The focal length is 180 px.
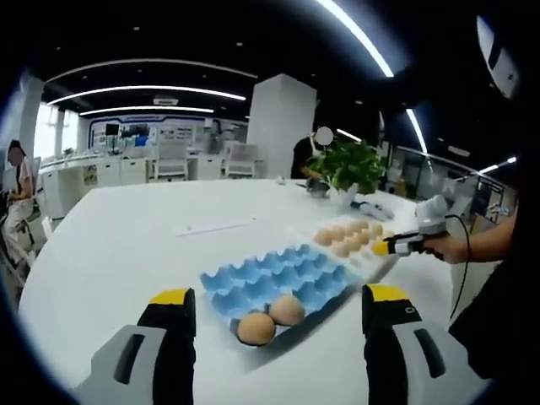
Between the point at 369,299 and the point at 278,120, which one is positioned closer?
the point at 369,299

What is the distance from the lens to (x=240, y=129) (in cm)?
665.3

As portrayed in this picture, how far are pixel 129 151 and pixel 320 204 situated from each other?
100.73 inches

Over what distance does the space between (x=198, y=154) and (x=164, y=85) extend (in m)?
2.679

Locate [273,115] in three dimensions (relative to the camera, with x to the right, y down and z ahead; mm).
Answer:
(-40, -1739, 3135)

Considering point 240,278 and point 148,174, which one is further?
point 148,174

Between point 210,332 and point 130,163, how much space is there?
247.5cm

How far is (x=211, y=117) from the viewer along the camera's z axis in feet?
19.865

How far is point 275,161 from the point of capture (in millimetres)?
3270

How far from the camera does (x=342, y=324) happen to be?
0.214 metres

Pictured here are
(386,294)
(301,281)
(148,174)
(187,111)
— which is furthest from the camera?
(187,111)

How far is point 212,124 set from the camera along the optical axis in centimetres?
617.3

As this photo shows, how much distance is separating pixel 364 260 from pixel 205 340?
0.337 meters

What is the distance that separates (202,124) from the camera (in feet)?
20.873

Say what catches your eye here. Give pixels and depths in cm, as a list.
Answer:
- blue egg tray (278, 272): 28.7 cm

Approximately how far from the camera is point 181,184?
0.857m

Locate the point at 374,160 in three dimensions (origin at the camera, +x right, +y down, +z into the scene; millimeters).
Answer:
(465, -214, 741)

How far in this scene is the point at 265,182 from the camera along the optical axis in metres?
1.159
